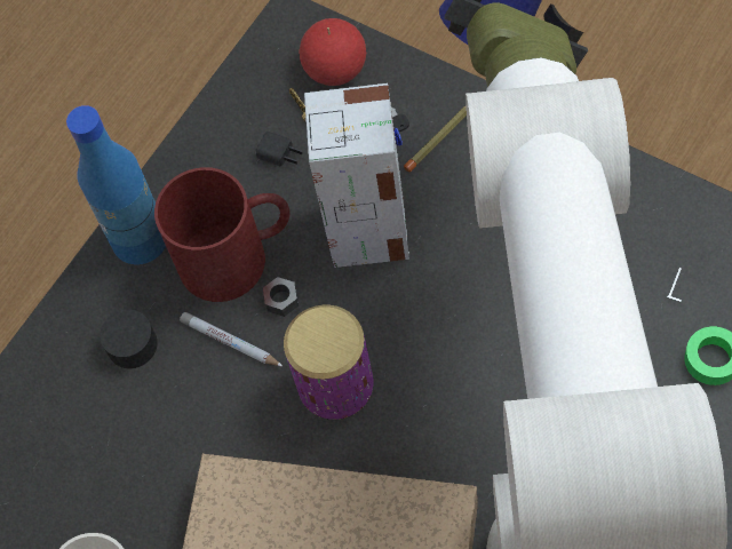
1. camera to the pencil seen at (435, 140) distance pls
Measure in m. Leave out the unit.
1.55
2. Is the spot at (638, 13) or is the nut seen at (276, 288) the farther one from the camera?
spot at (638, 13)
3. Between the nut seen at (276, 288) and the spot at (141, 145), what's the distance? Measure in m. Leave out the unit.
1.23
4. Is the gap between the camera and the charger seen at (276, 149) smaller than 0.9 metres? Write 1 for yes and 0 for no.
0
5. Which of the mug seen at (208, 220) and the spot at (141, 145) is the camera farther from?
spot at (141, 145)
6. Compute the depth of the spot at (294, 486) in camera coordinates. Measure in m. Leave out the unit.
1.34
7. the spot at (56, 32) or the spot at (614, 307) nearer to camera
spot at (614, 307)
